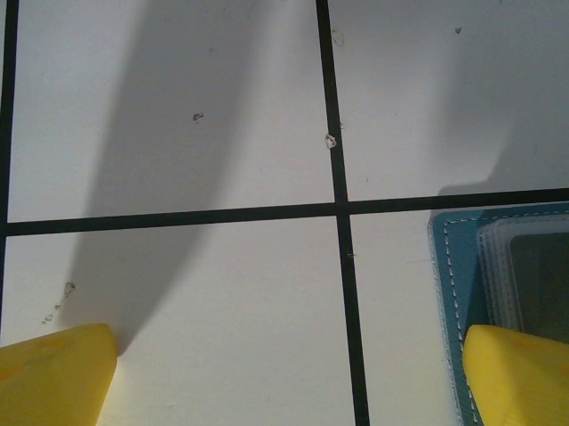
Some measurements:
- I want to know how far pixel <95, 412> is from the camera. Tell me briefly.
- Depth: 8.6 cm.
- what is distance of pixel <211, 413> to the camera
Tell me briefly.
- Close to 9.5 cm.
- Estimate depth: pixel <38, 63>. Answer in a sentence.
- That's 10.9 cm.
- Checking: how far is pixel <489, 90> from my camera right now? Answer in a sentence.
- It's 11.2 cm away.
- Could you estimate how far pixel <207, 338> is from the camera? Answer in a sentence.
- I'd say 9.8 cm.
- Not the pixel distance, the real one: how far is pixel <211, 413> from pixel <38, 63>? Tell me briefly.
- 11.7 cm or so.
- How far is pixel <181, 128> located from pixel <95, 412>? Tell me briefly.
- approx 8.0 cm
